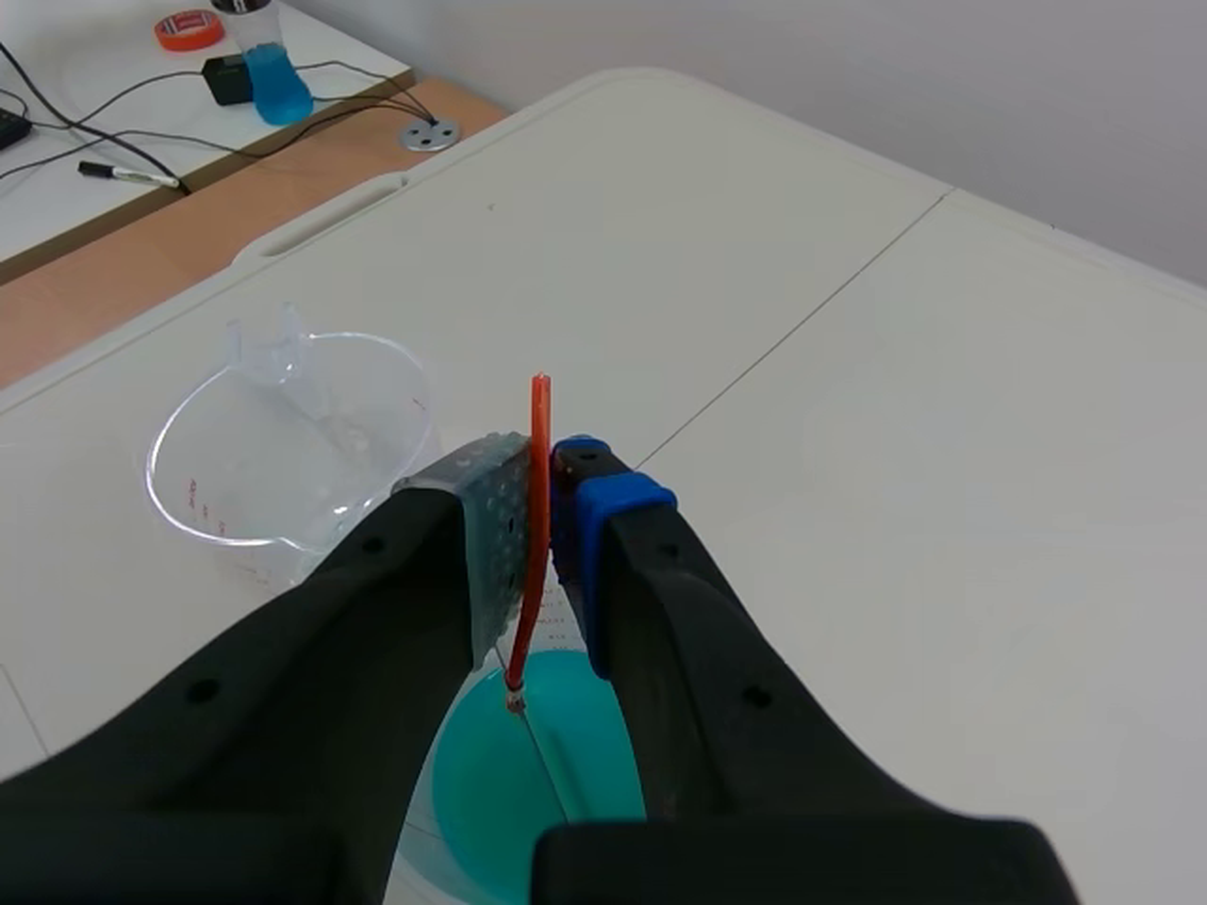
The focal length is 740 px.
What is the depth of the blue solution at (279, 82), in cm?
91.3
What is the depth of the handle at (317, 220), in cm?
47.6
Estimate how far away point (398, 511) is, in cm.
9.5
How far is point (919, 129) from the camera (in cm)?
57.9
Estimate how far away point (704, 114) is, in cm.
50.9
